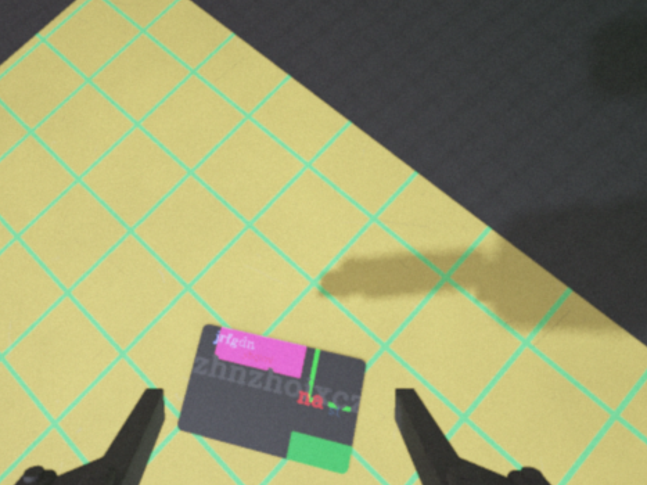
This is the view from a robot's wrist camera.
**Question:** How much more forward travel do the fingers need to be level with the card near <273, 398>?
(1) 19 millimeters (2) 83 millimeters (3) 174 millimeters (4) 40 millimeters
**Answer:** 2

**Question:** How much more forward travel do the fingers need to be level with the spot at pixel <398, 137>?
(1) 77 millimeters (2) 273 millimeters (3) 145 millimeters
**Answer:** 3

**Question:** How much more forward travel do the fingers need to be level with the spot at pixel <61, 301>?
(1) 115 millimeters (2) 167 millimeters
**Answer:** 1

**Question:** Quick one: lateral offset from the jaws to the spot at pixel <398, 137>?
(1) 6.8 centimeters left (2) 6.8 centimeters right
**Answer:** 2

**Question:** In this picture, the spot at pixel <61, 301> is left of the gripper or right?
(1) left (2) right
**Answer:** 1

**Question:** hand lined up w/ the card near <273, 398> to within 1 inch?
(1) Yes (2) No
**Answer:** 2

